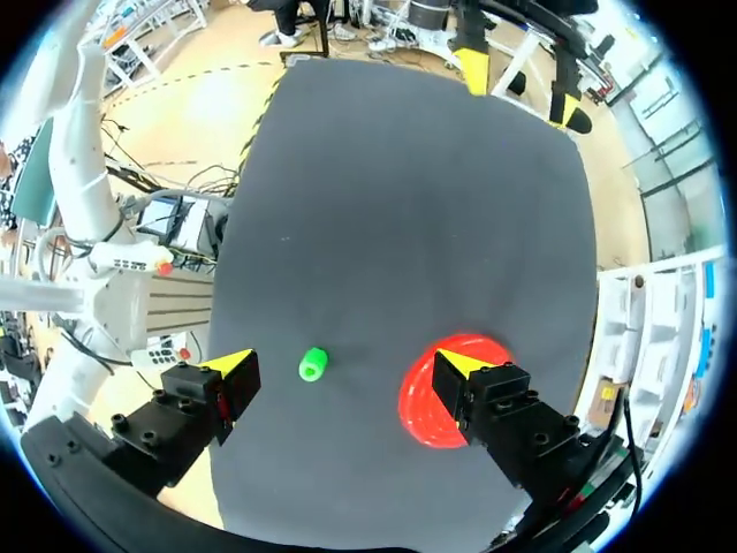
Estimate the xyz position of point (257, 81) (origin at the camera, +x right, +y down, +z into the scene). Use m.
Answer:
(-0.705, -1.363, 1.265)

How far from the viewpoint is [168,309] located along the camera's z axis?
0.42m

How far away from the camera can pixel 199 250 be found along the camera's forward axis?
0.76m

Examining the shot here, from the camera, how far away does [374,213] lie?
0.31 meters

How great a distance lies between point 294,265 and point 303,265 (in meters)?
0.01

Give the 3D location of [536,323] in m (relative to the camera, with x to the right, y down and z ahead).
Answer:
(0.275, 0.082, 0.288)

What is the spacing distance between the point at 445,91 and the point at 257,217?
390mm

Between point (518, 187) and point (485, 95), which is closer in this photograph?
point (518, 187)

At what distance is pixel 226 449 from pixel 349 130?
53.1 cm

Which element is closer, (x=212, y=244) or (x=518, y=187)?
(x=518, y=187)

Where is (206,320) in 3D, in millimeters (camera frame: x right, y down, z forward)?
(-407, 142, 571)

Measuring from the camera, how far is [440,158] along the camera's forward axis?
1.042 feet

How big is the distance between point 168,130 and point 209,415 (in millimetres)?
2178

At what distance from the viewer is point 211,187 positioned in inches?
46.58

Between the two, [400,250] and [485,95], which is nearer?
[400,250]

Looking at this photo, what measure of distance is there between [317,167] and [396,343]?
0.841 ft

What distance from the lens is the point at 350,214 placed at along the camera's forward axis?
0.31 m

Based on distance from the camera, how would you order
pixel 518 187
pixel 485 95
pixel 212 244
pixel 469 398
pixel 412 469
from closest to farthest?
pixel 469 398, pixel 412 469, pixel 518 187, pixel 485 95, pixel 212 244

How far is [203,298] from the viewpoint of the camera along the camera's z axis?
56.0 cm

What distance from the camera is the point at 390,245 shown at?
0.992ft

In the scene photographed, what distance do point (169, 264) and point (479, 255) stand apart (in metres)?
0.49

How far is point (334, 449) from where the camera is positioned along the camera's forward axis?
10.56 inches

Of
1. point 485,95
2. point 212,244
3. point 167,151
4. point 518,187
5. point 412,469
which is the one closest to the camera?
point 412,469
